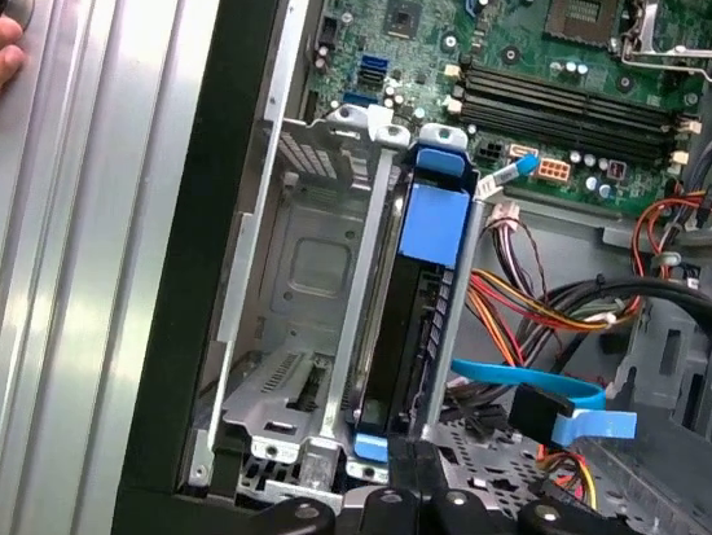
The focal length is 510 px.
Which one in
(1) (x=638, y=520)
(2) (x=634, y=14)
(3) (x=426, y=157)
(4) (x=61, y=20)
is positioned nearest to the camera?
(3) (x=426, y=157)

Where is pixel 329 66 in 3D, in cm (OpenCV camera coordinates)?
(-1.7, -12.8, 32.7)

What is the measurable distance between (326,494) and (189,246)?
9.7 centimetres

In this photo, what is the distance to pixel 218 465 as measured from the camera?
0.178m

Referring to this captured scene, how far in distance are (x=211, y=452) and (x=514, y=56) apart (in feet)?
0.950

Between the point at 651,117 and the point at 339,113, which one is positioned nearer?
the point at 339,113

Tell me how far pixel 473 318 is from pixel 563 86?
0.526 ft

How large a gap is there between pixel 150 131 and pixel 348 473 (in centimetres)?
27.1

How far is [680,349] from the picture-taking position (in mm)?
280

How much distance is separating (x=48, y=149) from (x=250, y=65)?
25.4 cm

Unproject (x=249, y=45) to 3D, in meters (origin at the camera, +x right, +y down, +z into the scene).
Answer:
(-0.035, -0.073, 0.169)

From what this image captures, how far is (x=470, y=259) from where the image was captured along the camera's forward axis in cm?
19.6

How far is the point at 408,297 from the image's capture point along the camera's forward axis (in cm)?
19.1

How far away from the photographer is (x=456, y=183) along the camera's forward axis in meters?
0.191

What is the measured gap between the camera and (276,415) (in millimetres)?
215

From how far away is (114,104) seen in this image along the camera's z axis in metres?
0.351

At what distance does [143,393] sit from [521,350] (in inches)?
7.58

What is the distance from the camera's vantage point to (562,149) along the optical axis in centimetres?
32.4

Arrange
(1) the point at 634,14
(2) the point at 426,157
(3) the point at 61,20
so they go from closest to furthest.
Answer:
(2) the point at 426,157, (1) the point at 634,14, (3) the point at 61,20

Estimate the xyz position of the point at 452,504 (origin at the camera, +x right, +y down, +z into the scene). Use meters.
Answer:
(0.021, 0.052, 0.111)

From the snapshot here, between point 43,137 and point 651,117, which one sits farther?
point 43,137

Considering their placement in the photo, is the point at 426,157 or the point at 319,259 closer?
the point at 426,157

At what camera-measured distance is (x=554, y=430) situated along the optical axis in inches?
5.44
